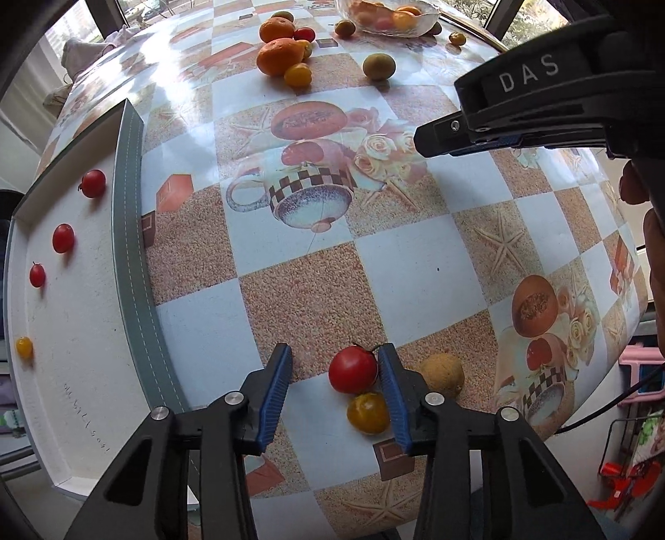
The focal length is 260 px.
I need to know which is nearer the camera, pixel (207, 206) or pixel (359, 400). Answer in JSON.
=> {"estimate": "pixel (359, 400)"}
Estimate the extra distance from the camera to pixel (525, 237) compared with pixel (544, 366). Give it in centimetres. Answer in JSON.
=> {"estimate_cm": 2.0}
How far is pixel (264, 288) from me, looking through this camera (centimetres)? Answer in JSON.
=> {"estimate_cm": 13.0}
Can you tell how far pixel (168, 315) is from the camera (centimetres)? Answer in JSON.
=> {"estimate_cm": 12.4}
